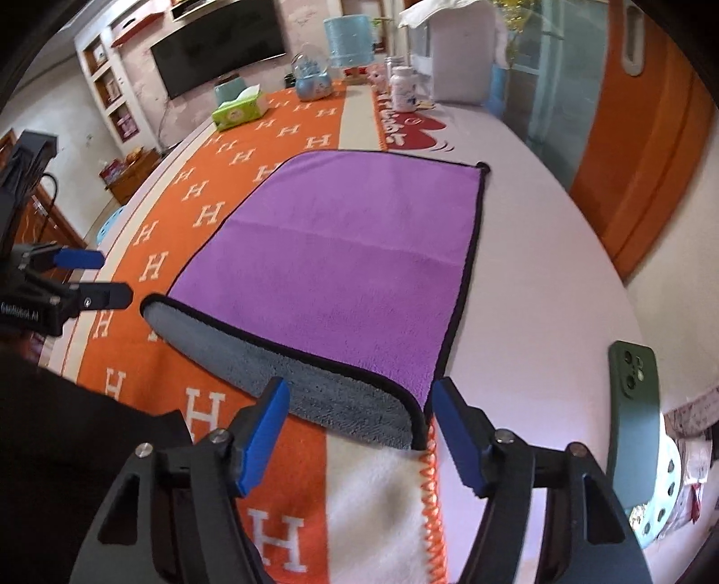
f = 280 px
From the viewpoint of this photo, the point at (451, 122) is 42 centimeters away.
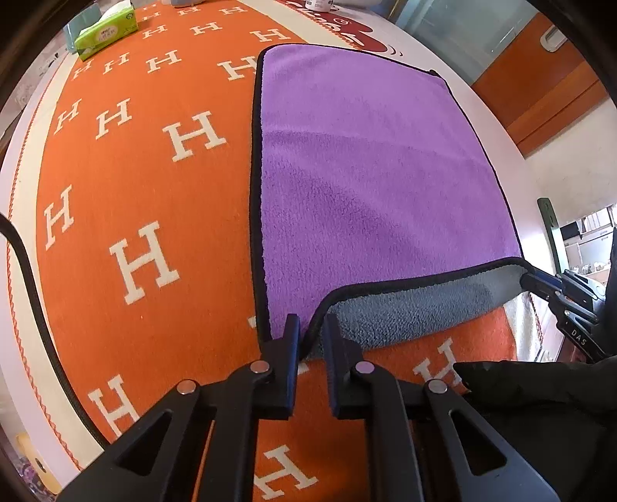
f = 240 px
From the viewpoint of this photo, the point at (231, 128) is 17 centimeters away.
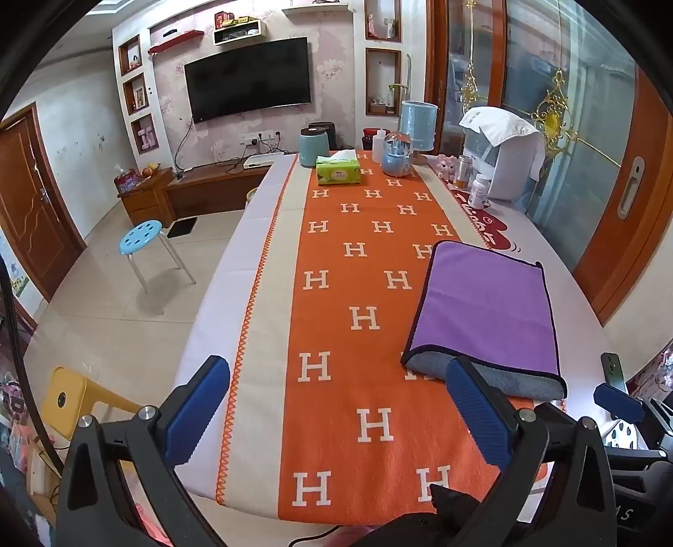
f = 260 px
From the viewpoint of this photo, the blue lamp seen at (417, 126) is 78 centimeters away.
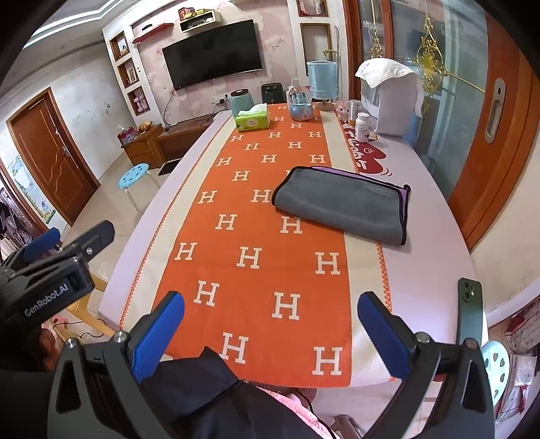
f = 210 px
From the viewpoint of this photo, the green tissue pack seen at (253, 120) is 74 centimeters away.
